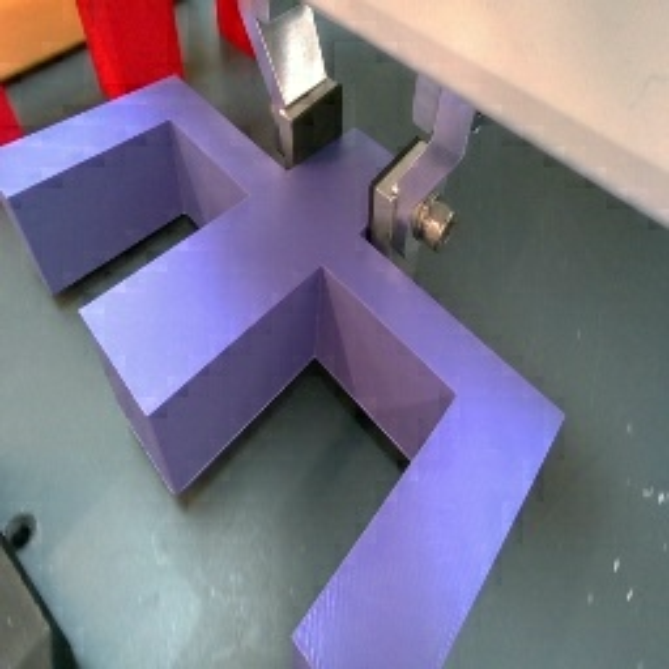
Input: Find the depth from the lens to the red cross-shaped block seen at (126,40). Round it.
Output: approx. 7 in
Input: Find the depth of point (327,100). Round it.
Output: approx. 5 in
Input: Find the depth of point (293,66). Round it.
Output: approx. 5 in
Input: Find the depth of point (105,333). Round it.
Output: approx. 4 in
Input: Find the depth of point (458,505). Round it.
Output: approx. 3 in
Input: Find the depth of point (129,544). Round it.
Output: approx. 4 in
